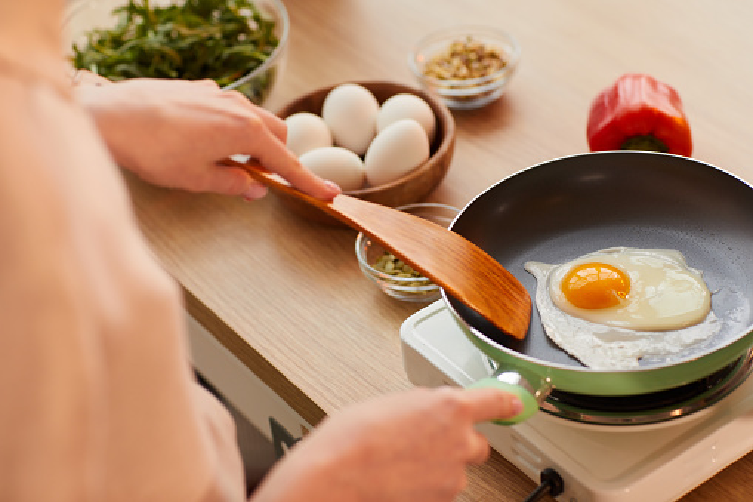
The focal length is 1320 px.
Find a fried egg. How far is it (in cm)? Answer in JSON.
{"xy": [623, 305], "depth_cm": 86.9}
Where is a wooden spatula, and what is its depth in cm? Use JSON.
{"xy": [429, 255], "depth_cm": 86.4}
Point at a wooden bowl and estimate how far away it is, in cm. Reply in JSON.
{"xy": [395, 187], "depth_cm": 104.1}
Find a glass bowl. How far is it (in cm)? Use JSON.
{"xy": [466, 64], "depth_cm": 119.6}
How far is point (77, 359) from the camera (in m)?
0.594
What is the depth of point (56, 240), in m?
0.590
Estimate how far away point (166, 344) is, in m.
0.624
